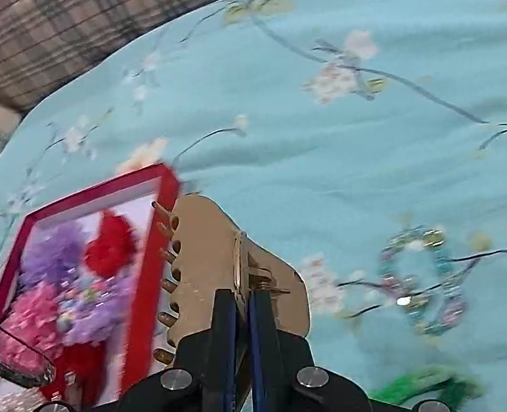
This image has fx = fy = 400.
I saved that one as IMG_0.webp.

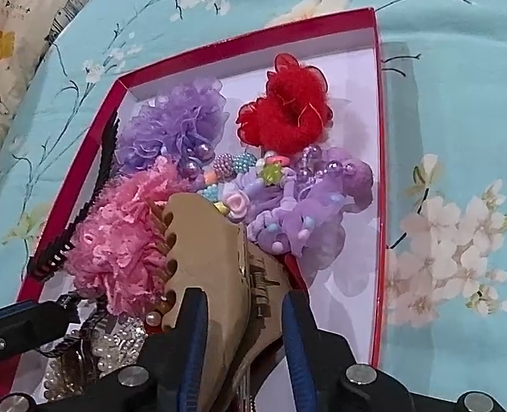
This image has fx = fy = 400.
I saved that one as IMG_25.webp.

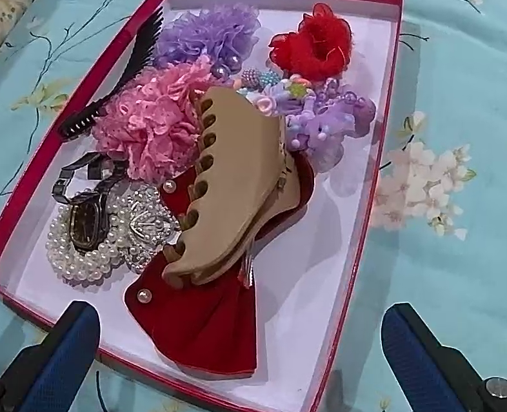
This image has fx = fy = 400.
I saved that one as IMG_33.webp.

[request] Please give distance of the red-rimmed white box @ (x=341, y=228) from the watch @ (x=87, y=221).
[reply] Roughly 14.2 centimeters.
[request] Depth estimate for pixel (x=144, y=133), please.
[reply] Roughly 22.9 centimeters.
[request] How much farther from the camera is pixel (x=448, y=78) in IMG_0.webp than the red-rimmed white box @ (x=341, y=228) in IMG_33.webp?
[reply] 6.1 centimeters.
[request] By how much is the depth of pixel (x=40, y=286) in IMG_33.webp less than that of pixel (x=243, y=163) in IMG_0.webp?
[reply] 10.9 centimeters.
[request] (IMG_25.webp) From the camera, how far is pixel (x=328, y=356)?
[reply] Roughly 8.7 centimeters.
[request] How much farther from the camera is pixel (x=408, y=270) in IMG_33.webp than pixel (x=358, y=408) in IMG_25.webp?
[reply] 11.4 centimeters.
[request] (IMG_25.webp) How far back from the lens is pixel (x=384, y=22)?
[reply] Roughly 23.5 centimeters.
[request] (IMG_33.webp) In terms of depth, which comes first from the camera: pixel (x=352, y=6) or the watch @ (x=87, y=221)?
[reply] The watch @ (x=87, y=221).
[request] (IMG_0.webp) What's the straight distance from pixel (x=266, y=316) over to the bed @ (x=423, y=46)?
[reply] Roughly 27.1 centimeters.
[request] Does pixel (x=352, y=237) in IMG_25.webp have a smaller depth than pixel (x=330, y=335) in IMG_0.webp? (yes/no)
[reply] Yes.
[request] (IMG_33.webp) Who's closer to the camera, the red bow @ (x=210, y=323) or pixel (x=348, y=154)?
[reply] The red bow @ (x=210, y=323).
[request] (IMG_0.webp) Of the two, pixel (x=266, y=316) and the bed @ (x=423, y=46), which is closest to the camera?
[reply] Pixel (x=266, y=316).
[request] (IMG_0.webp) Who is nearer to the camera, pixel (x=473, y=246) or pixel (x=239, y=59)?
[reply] Pixel (x=473, y=246).
